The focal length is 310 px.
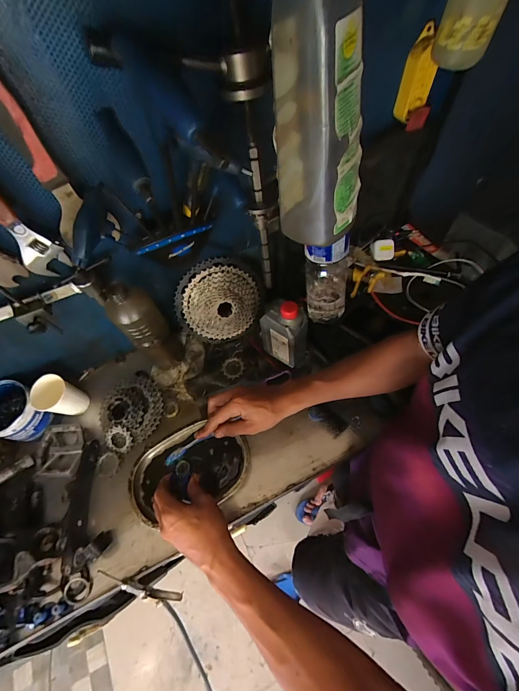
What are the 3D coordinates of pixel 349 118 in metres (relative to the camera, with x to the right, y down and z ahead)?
(0.058, -0.146, 0.196)

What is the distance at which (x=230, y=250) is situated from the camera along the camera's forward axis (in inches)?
23.93

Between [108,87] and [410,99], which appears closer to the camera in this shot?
[108,87]

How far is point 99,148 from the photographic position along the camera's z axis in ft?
1.232

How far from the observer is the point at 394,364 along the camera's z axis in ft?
1.537

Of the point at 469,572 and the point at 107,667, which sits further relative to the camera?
the point at 107,667

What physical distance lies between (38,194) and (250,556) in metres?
1.341

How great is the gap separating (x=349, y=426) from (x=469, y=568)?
37.2 centimetres

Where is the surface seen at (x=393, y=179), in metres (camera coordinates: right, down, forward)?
(0.267, -0.331, 0.607)

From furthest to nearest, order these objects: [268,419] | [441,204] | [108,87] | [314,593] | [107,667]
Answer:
[107,667] > [441,204] > [314,593] > [268,419] > [108,87]

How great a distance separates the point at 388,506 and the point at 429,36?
0.663 m

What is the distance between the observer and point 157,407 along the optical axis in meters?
0.621

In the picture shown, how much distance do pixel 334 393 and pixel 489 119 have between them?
622 millimetres

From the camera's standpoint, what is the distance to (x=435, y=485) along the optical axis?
11.37 inches

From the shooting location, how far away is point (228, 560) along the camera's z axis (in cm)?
37.6

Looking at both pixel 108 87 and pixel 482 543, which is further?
pixel 108 87

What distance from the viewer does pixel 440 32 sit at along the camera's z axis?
23.7cm

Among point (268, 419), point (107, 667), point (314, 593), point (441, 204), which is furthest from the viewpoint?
point (107, 667)

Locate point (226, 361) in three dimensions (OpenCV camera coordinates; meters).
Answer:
(-0.075, 0.036, 0.689)

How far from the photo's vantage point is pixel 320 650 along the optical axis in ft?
1.032

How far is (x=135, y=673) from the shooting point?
1086 mm

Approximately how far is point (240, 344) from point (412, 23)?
602 mm

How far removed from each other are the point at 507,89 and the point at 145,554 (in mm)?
1048
